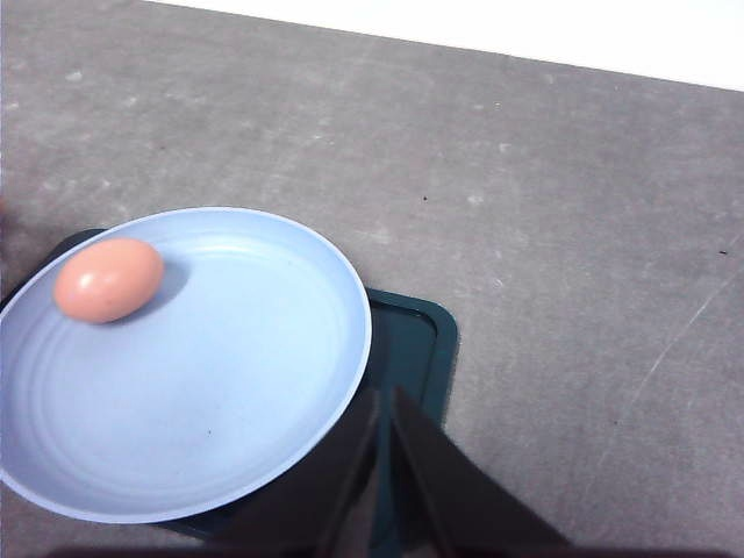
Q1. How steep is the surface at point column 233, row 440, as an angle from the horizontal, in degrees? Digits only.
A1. 3

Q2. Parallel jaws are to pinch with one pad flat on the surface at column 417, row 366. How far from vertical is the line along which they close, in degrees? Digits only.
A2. 1

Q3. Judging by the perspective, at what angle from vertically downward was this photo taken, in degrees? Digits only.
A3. 43

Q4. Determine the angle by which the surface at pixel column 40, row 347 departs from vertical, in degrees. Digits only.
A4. 61

